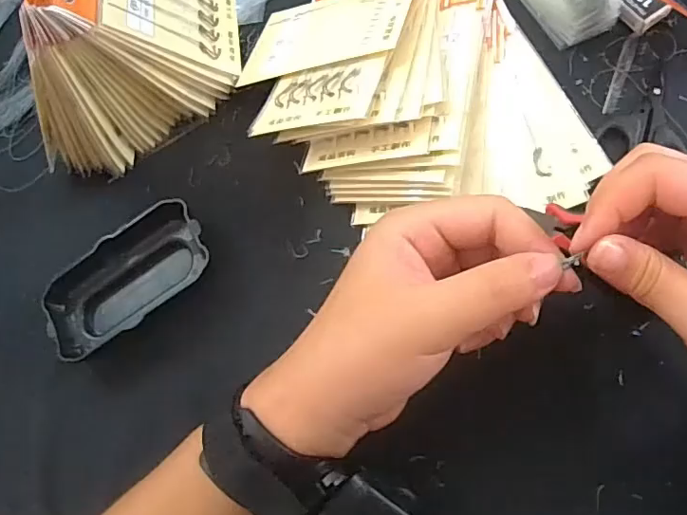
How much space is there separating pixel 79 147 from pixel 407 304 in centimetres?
23.0

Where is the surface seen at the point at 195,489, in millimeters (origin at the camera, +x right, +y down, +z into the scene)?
(-66, 96, 227)

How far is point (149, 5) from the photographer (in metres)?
0.284

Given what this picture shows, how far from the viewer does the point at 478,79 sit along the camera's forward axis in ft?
0.991

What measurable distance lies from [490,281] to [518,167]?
4.34 inches

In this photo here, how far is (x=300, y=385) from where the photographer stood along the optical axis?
0.733ft

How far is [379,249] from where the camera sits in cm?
23.5

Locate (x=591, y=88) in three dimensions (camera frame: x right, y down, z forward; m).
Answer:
(0.145, -0.101, 0.314)

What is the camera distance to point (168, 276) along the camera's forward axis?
325mm

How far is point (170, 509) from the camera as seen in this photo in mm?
227

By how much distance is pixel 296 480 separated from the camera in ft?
0.748

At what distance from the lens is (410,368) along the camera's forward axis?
0.705 ft

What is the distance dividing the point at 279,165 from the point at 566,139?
0.535ft

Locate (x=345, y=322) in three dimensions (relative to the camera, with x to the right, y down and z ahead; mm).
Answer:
(0, 25, 223)

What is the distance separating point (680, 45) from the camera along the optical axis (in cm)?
31.1
